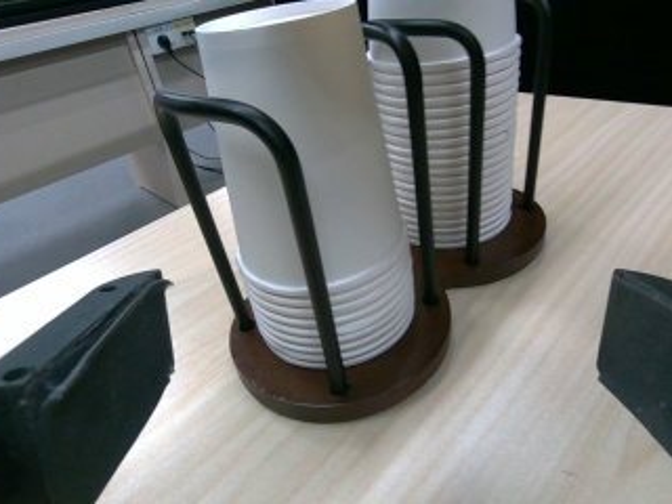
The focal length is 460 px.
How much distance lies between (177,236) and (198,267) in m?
0.053

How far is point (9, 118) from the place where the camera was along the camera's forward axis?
1.183 metres

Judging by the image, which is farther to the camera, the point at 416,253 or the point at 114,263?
the point at 114,263

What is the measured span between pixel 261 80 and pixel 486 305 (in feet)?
0.503

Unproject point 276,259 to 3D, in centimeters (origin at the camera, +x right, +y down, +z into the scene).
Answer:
(-2.2, 0.3, 16.8)

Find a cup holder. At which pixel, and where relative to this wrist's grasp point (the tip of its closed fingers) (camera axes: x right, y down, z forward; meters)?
(343, 374), offset (-0.010, 0.040, 0.063)

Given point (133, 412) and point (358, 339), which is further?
point (358, 339)

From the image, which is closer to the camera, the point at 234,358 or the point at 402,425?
the point at 402,425

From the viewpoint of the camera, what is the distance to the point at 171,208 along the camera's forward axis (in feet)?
5.677

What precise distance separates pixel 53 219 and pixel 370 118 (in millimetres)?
2000

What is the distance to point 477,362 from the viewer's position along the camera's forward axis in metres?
0.198

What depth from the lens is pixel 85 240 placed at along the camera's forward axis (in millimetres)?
1629

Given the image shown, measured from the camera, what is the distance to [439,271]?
23.5 cm

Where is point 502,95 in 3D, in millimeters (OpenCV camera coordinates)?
(78, -73, 210)

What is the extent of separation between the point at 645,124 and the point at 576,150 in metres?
0.075

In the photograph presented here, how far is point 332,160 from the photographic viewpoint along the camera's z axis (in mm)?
149

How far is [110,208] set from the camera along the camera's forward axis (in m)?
1.819

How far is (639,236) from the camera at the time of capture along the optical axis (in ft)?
0.822
